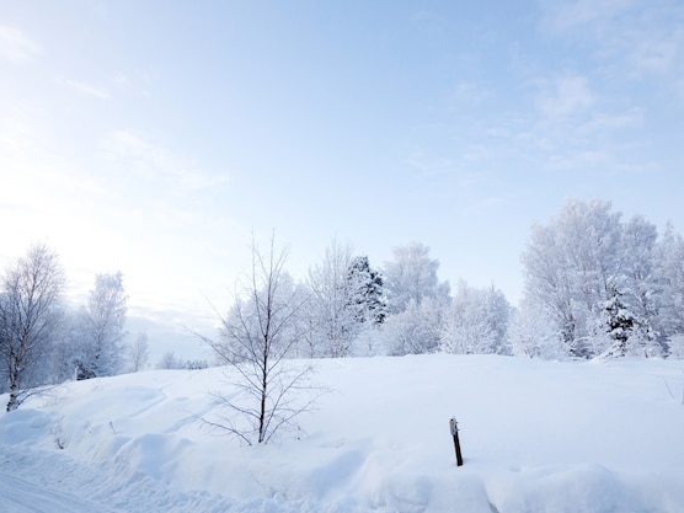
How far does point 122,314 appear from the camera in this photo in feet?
125

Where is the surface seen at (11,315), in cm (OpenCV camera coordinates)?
(-1641, 295, 1776)

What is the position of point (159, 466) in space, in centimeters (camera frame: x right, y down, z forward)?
(-372, 430, 730)

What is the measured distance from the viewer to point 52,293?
62.0 feet

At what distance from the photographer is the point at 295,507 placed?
18.0 ft

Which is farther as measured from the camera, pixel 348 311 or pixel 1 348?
pixel 348 311

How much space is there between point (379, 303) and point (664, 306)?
24516mm

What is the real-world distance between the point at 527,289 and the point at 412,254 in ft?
51.3

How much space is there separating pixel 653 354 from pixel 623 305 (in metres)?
3.52

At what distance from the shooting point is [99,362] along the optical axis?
1393 inches

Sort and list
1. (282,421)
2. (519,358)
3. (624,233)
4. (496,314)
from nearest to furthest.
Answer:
(282,421)
(519,358)
(624,233)
(496,314)

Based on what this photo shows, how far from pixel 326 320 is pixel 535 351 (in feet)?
46.2

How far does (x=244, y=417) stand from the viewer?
894 centimetres

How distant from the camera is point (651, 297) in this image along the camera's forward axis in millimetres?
27068

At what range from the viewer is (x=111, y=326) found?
36893mm

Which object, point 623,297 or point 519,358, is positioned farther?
point 623,297

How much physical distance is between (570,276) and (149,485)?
101 feet

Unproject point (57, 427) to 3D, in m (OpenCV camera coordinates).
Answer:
(-8.48, 5.10, 10.64)

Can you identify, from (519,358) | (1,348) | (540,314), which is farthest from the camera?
(540,314)

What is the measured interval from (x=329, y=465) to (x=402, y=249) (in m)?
39.6

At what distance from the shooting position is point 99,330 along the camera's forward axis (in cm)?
3614

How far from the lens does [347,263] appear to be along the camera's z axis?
1094 inches

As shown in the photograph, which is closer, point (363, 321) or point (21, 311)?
point (21, 311)
